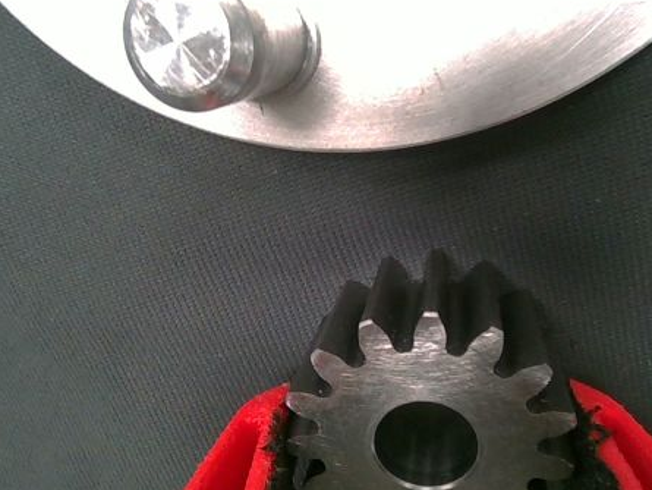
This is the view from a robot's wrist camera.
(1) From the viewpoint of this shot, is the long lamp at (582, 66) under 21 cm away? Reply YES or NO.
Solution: This photo doesn't show any long lamp.
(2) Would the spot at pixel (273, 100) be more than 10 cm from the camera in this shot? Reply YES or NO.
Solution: NO.
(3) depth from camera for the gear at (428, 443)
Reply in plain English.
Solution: By my estimate, the gear at (428, 443) is 8.5 cm from the camera.
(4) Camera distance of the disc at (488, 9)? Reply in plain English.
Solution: The disc at (488, 9) appears at a camera distance of 7.4 cm.
